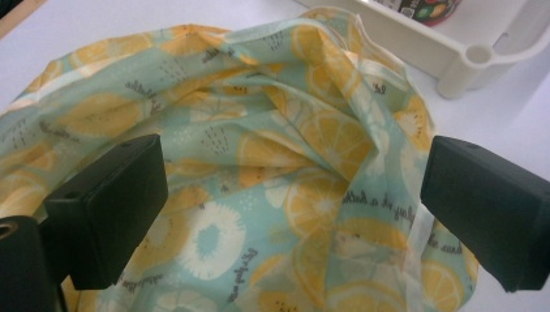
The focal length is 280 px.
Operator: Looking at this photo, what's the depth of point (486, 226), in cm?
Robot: About 7.0 cm.
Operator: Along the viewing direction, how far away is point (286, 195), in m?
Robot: About 0.181 m.
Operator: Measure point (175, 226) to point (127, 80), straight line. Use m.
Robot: About 0.091 m.
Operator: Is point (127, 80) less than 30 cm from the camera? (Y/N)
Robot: Y.
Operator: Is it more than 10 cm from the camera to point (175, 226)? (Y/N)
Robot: Y.
